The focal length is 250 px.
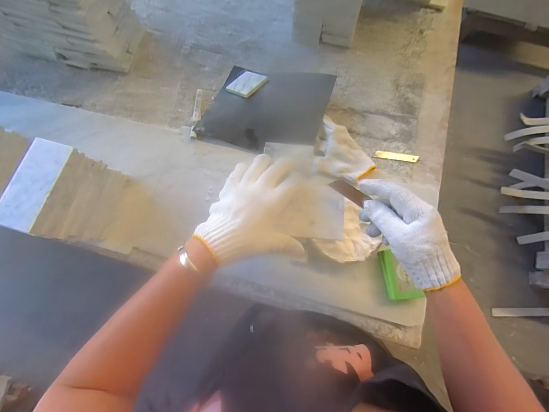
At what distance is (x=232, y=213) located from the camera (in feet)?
0.999

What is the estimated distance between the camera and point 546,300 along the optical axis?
4.263ft

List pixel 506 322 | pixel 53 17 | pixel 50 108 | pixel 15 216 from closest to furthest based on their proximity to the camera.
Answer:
pixel 15 216, pixel 53 17, pixel 50 108, pixel 506 322

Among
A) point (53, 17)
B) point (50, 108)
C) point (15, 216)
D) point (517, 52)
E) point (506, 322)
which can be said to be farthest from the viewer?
point (517, 52)

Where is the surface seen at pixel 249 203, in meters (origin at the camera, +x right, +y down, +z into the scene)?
(-0.031, -0.002, 0.312)

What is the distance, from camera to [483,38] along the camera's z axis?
156.4 centimetres

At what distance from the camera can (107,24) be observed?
58.8 cm

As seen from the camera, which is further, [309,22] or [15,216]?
[309,22]

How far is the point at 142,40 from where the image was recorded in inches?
27.09

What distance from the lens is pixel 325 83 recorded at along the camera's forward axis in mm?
574

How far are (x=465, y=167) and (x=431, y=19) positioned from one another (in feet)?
3.936

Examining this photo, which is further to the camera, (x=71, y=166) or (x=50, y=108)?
(x=50, y=108)

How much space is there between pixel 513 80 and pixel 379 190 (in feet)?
6.458

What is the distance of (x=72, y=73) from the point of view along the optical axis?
0.673 metres

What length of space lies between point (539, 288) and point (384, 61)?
1.519 metres

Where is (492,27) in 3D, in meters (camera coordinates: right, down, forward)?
(1.304, -1.066, 1.513)

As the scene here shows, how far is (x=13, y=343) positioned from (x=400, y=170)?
2.035 meters

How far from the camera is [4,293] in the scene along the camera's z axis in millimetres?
1477

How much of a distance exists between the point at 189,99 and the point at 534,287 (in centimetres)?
187.6

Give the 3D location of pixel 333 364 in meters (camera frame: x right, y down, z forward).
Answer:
(0.057, 0.154, 0.246)

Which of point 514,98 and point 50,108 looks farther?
point 514,98

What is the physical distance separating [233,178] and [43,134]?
0.579 meters

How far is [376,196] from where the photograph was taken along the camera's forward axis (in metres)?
0.329
